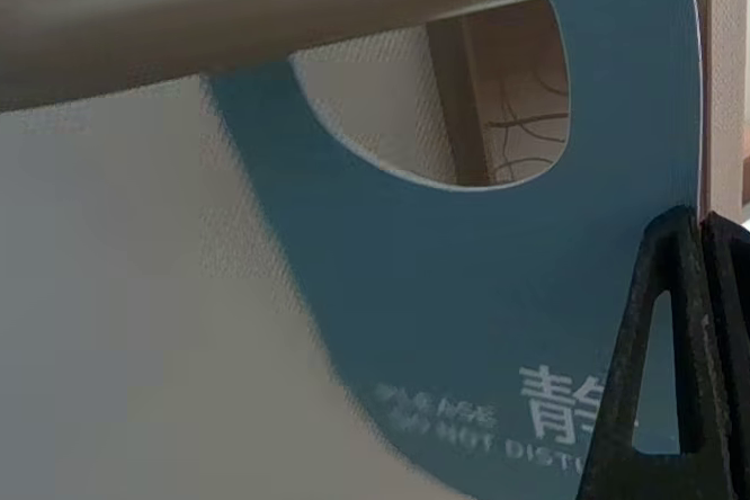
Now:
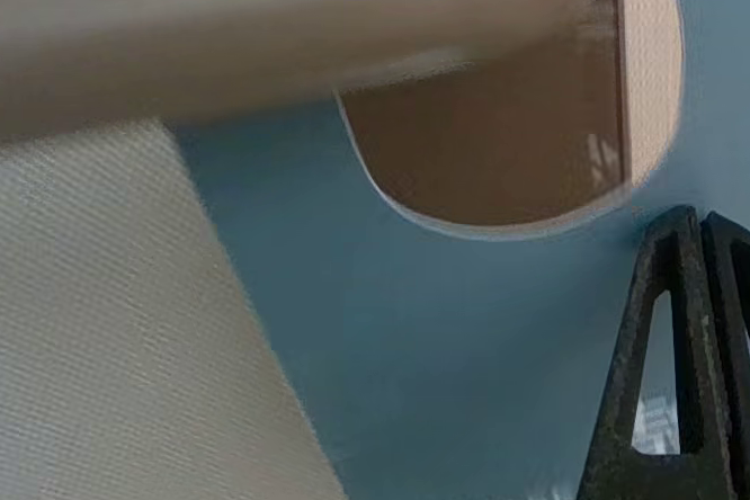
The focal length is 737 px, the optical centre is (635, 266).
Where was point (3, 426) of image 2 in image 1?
[229, 303]
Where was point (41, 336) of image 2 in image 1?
[260, 229]
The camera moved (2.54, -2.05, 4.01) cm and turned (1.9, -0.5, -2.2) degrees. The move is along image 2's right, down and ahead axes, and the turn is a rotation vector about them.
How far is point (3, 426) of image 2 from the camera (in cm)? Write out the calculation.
In image 1: (229, 303)
Lens distortion: too large to triangulate
Depth by eye ≈ 14.7 cm
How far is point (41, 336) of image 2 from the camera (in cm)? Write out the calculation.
In image 1: (260, 229)
Lens distortion: too large to triangulate
Depth by eye ≈ 14.3 cm
